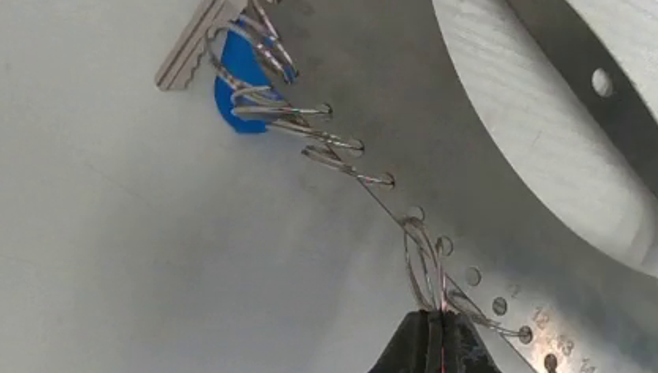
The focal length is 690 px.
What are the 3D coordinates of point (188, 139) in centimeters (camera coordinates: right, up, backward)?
(-3.8, 1.2, -20.0)

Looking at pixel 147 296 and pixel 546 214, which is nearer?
pixel 546 214

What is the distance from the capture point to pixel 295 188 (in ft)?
0.658

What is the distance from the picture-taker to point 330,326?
0.210 m

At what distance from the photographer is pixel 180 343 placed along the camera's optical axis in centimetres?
21.5

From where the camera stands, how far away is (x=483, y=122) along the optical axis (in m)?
0.191

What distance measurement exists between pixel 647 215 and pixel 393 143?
80mm

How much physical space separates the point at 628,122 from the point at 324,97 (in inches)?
3.35

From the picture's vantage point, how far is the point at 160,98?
7.82 inches

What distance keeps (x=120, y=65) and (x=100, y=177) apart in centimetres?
3.2

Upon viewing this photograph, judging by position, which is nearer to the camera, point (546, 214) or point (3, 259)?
point (546, 214)

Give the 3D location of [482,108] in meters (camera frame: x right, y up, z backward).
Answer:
(0.043, 0.022, -0.190)

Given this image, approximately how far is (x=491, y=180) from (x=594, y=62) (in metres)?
0.043

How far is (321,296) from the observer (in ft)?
0.681

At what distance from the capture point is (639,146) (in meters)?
0.186

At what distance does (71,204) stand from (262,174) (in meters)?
0.054

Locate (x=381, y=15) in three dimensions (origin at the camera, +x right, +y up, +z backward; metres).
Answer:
(0.014, 0.044, -0.182)

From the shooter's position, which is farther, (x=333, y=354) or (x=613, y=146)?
(x=333, y=354)

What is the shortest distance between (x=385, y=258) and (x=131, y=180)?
0.074 metres

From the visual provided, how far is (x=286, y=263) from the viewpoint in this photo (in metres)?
0.206

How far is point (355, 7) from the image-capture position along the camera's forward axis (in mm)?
181
